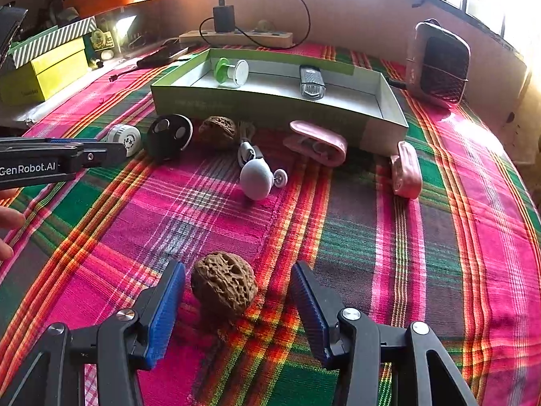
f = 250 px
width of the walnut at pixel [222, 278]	31mm.
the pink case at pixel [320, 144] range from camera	175mm.
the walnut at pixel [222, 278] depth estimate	104mm.
